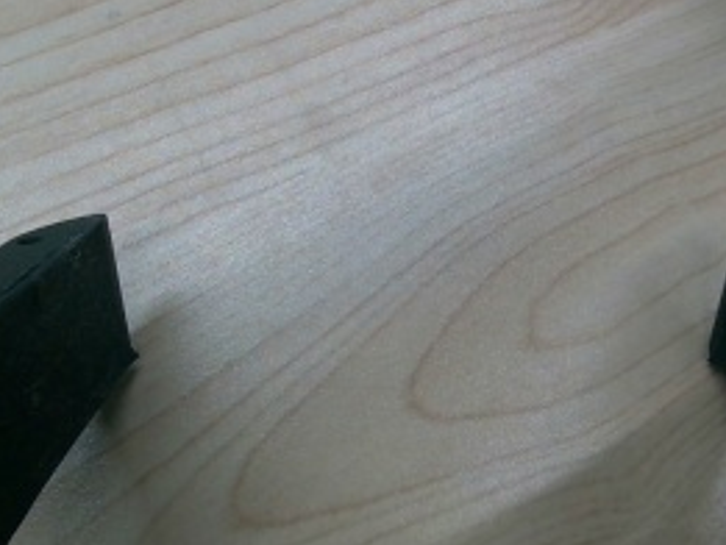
What depth does the camera see the spot at (624, 496) at? Tell me briefly.
Answer: 94 mm, roughly.
Range to the spot at (413, 496)? Answer in a sentence.
Answer: The spot at (413, 496) sits about 93 mm away.
Which is the more distant of the spot at (54, 410) and the spot at (699, 382)? Answer in a sentence.
Answer: The more distant is the spot at (699, 382).
